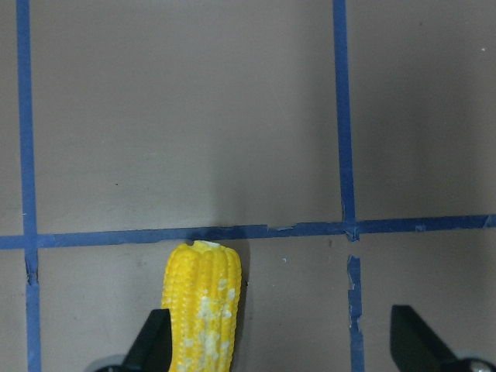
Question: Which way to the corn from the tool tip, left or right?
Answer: left

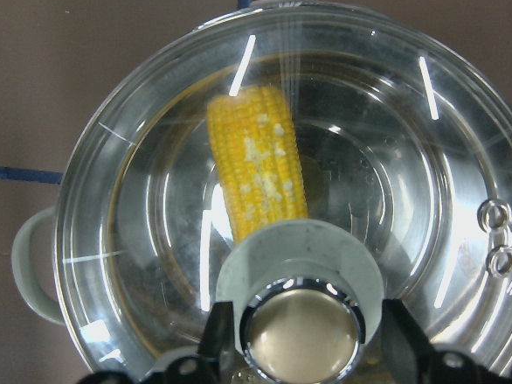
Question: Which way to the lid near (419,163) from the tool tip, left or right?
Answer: right

